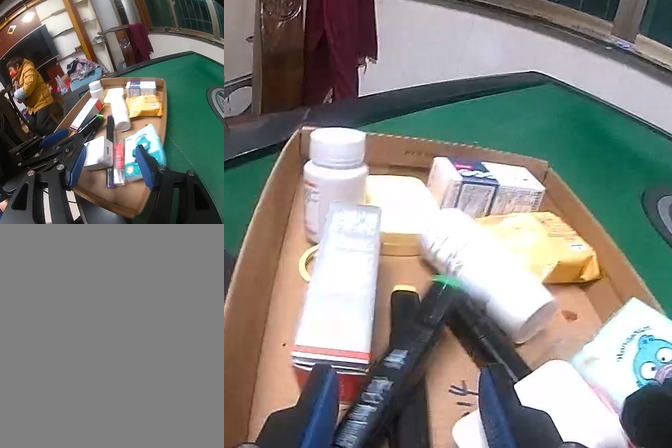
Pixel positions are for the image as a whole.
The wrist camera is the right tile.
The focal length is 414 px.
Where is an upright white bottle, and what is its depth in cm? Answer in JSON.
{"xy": [336, 180], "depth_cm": 20.9}
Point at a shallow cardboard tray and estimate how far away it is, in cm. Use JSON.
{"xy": [248, 285], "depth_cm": 16.6}
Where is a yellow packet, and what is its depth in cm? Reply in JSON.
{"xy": [550, 243], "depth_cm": 23.4}
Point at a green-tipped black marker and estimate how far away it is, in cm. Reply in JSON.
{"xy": [396, 372], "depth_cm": 14.5}
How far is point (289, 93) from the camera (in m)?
1.056
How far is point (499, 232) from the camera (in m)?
0.237
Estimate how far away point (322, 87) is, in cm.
113.8
